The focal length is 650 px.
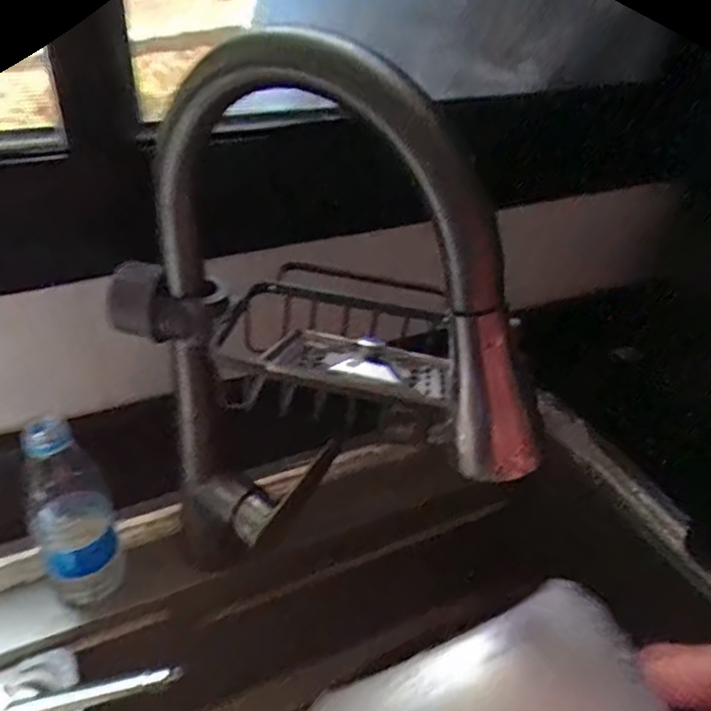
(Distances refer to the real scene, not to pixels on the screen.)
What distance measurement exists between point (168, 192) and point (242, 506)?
0.836 ft

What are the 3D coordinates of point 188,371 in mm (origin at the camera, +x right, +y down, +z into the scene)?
(-121, 11, 469)

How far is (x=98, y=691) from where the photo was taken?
45.2 centimetres

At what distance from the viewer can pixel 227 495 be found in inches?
20.80

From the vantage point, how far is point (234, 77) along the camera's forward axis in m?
0.327

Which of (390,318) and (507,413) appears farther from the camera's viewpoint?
(390,318)

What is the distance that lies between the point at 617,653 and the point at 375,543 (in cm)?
34.9

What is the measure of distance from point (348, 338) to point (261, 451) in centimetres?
17.3

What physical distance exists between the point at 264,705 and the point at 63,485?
342mm

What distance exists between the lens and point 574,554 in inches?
25.15

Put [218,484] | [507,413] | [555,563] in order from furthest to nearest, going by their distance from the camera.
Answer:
[555,563], [218,484], [507,413]

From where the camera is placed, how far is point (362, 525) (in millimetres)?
691

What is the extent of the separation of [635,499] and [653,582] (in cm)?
9.1

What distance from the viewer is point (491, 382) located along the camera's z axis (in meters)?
0.313

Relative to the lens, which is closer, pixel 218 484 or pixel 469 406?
pixel 469 406

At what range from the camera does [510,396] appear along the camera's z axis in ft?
1.038

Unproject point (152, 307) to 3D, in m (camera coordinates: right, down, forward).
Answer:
(-0.135, -0.032, 0.431)

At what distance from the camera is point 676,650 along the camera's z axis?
0.458m

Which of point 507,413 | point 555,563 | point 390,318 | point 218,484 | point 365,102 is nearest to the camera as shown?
point 365,102

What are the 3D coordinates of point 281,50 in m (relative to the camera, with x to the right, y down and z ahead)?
(-0.035, -0.144, 0.305)

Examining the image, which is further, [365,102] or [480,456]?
[480,456]

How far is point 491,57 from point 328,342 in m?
0.433

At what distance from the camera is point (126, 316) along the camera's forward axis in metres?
0.431
